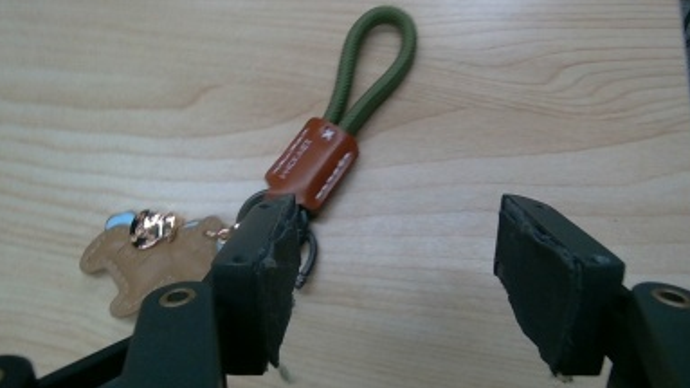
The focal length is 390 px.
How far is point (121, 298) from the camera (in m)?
0.145
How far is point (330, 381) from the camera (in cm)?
13.1
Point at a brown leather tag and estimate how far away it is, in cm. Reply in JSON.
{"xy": [307, 170], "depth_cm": 14.4}
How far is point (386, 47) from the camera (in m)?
0.174
